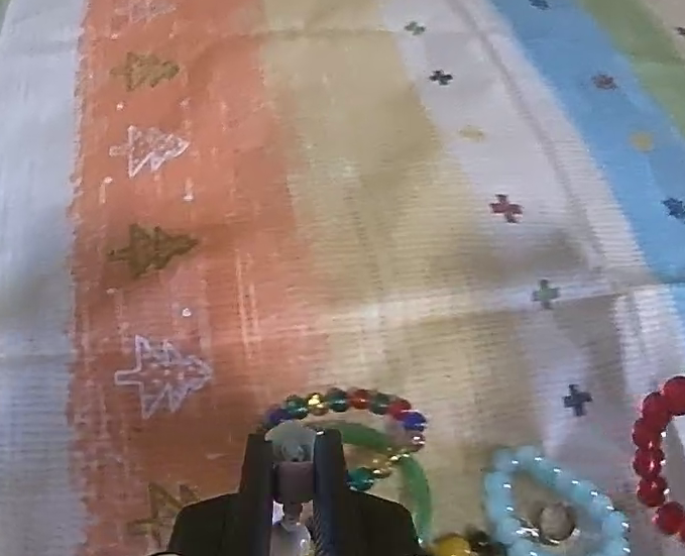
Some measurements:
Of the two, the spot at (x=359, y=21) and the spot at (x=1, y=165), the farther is the spot at (x=359, y=21).
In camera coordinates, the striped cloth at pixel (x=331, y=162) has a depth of 13.4 inches.
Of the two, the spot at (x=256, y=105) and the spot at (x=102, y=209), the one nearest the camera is the spot at (x=102, y=209).
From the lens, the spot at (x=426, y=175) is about 13.6 inches away.
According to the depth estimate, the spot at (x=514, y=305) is 12.0 inches from the camera.
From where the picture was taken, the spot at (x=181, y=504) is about 9.0 inches away.
